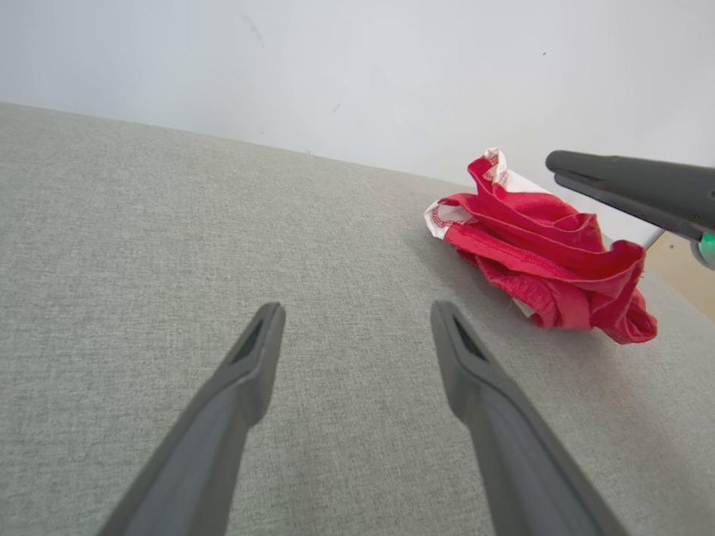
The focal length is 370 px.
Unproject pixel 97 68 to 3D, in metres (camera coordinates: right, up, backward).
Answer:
(-0.371, 0.284, -0.491)

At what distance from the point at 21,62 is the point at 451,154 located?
75.0 cm

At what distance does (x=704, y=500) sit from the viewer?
0.220 metres

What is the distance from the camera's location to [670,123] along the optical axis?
95.5 centimetres

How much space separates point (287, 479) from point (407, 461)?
0.054 metres

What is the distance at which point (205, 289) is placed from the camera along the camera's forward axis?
0.188m

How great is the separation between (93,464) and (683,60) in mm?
1236

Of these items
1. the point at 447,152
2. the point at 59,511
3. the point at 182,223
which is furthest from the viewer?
the point at 447,152

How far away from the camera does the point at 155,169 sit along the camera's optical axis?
0.856ft

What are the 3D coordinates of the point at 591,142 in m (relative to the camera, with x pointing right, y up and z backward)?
(0.585, 0.315, -0.916)

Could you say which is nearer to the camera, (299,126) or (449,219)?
(449,219)

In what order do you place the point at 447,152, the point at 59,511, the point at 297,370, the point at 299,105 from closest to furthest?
the point at 59,511, the point at 297,370, the point at 299,105, the point at 447,152

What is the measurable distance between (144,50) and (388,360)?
0.568 meters

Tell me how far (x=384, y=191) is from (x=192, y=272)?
0.228 metres

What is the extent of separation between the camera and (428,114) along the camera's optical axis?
2.354 feet

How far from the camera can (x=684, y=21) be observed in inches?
29.79

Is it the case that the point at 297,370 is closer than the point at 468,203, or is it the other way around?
the point at 297,370

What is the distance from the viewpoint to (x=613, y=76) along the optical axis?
79.5 cm

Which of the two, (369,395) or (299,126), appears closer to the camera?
(369,395)

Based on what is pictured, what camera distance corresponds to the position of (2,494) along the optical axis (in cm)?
10.6

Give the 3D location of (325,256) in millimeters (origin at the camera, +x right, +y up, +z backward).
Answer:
(-22, 8, -244)

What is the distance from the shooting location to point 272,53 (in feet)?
1.823

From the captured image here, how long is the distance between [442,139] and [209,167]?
23.29 inches
